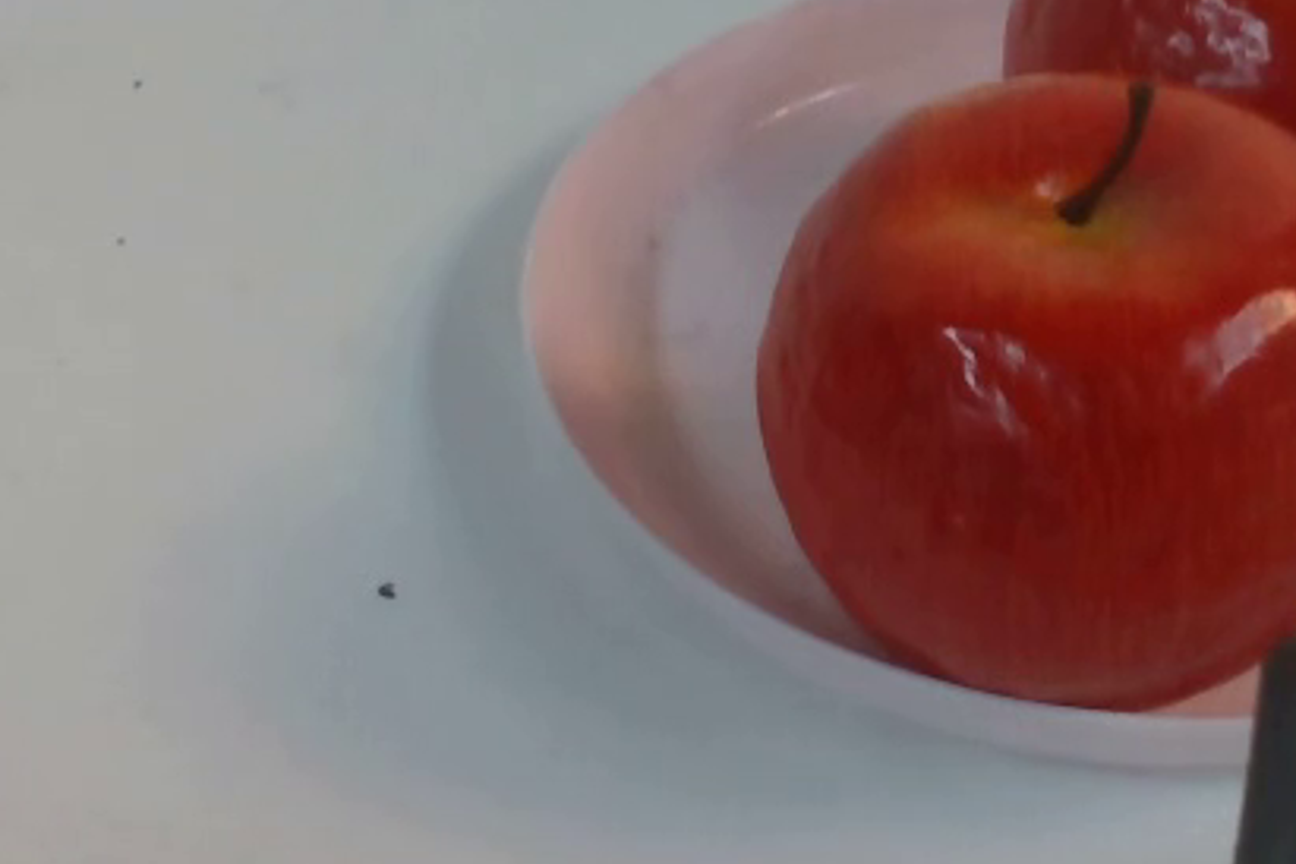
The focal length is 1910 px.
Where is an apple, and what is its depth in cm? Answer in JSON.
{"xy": [1089, 345], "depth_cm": 21.3}
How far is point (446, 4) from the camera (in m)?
0.405
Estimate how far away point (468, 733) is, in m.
0.266
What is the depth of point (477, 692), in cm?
27.1
